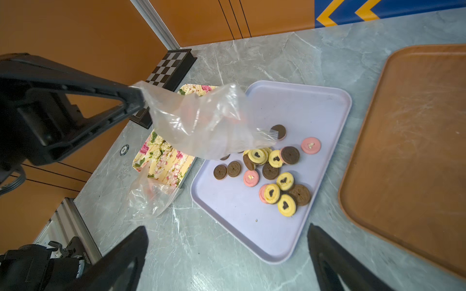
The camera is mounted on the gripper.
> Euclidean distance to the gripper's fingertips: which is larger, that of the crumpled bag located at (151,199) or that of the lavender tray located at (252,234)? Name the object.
crumpled bag
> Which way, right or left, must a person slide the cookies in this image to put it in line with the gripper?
left
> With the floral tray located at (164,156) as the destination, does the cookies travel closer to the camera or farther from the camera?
farther
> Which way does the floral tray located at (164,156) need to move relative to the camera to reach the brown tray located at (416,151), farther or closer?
closer
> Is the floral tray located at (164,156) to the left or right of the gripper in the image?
left
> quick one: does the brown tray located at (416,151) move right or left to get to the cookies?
left
